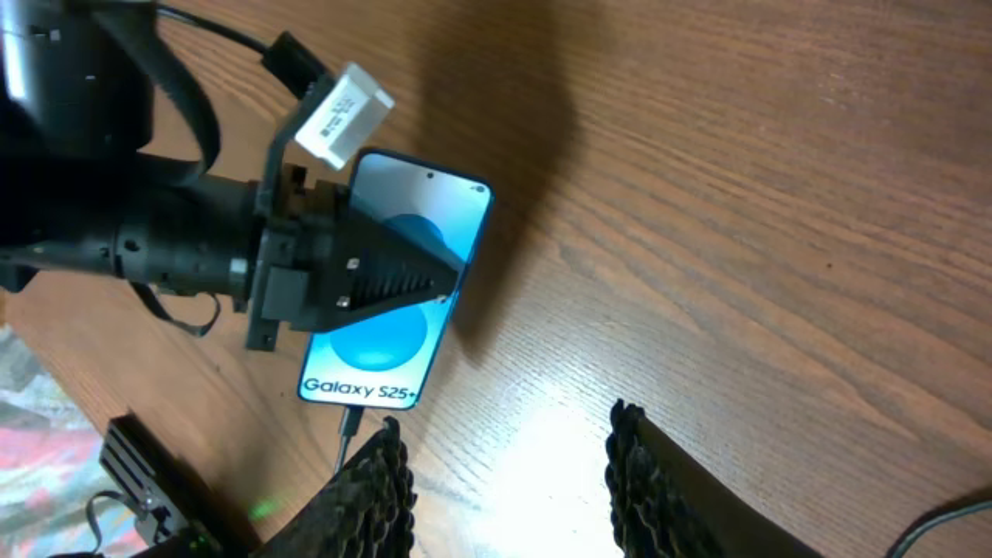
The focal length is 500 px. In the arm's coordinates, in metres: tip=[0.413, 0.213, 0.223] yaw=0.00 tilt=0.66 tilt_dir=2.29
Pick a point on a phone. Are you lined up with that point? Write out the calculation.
Phone: at (369, 358)
Going straight down, the gripper lands at: (668, 353)
Error right in the picture ≈ -0.153 m
Error up in the picture ≈ -0.003 m
Picture right, in the arm's axes = (cos(yaw), sin(yaw)) = (cos(0.00), sin(0.00)) = (1.000, 0.000)
Picture up, in the arm's axes = (-sin(yaw), cos(yaw)) = (0.000, 1.000)
Move = error right × picture right + error up × picture up = -0.153 × (1.000, 0.000) + (-0.003) × (0.000, 1.000) = (-0.153, -0.003) m
Goal = tip + move = (0.413, 0.213) + (-0.153, -0.003) = (0.260, 0.210) m
Distance to move = √((-0.153)² + (-0.003)²) = 0.153 m
Lined up (within 0.02 m)? 0.153 ≥ 0.02, so no
